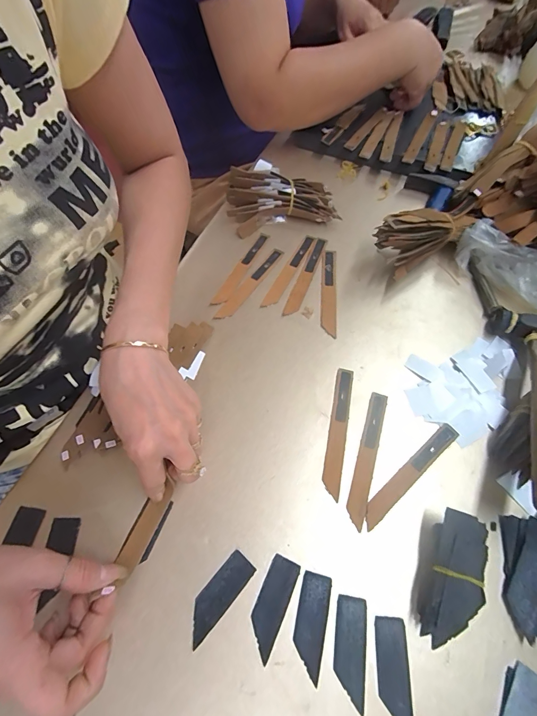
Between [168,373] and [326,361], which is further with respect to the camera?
[326,361]

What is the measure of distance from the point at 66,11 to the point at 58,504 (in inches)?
13.59

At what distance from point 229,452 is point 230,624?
0.418ft

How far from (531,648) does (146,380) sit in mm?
346

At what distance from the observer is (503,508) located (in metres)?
0.292

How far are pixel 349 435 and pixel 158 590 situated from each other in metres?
0.203

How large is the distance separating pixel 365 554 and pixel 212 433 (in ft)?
0.545

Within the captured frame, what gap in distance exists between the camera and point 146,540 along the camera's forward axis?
0.274 metres

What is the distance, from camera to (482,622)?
0.257 meters

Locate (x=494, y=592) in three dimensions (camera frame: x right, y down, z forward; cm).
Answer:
(17.9, 18.6, 26.6)

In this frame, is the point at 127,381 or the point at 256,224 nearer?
the point at 127,381

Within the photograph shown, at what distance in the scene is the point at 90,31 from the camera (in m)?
0.213

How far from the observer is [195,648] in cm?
24.4

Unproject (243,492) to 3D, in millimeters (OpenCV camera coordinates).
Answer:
(-22, 118, 294)

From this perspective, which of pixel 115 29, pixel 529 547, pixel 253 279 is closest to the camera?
pixel 115 29

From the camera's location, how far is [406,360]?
14.09 inches

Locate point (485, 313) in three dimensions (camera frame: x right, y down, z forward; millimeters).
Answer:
(247, -50, 381)

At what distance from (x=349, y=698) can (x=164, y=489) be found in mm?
199

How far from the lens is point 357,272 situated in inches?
16.25

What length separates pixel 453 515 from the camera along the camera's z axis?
264mm

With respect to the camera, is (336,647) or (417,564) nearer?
(336,647)

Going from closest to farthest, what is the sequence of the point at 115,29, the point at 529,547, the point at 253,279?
the point at 115,29 → the point at 529,547 → the point at 253,279

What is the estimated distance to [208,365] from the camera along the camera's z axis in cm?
35.2
